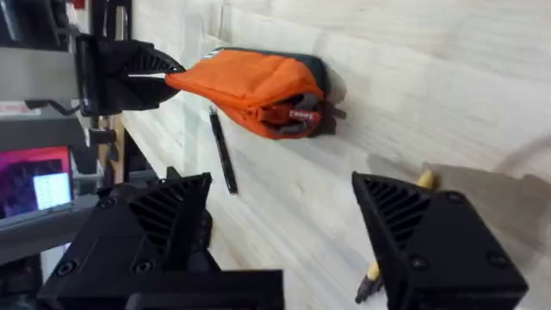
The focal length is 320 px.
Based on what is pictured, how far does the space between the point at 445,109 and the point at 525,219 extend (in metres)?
0.084

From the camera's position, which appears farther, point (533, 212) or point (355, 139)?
point (355, 139)

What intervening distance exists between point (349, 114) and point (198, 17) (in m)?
0.351

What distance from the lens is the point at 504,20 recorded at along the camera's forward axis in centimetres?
19.2

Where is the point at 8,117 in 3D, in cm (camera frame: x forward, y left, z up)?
(301.6, 259.7, 31.2)

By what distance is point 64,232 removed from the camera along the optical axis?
0.473 m

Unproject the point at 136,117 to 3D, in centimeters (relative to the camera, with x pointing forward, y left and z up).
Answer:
(86.9, 39.4, 9.0)

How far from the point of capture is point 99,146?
2.063 m

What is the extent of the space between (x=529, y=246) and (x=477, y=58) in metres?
0.123

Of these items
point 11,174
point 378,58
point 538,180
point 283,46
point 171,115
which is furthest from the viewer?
point 11,174

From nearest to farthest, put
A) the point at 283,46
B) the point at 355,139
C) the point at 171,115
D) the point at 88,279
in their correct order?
the point at 88,279 → the point at 355,139 → the point at 283,46 → the point at 171,115

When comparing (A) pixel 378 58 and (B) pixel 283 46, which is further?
(B) pixel 283 46

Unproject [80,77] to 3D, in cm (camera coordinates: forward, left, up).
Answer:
(38.2, 24.1, 8.8)

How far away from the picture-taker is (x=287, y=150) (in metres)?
0.369

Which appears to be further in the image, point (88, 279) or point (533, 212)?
point (533, 212)

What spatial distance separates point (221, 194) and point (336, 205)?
24.4 centimetres

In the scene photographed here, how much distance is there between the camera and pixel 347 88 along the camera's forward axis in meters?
0.290

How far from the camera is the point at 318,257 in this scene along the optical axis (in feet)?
1.126

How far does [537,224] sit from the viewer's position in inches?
7.45

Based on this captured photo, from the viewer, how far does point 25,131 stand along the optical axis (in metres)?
2.862

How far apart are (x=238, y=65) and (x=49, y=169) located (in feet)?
6.846

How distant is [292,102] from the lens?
10.91 inches

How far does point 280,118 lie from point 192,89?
0.362ft
